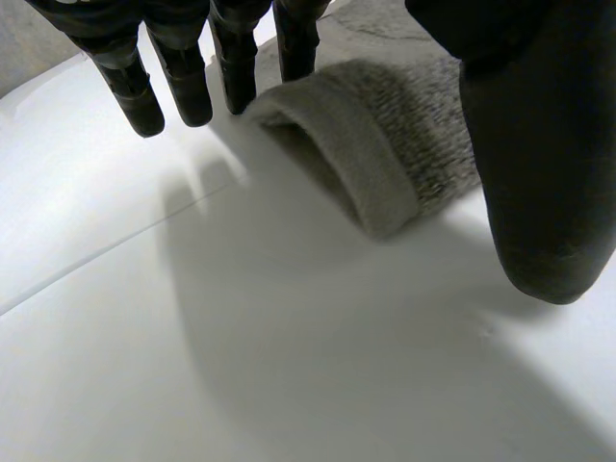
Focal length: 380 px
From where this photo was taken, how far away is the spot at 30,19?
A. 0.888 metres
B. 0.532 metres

B

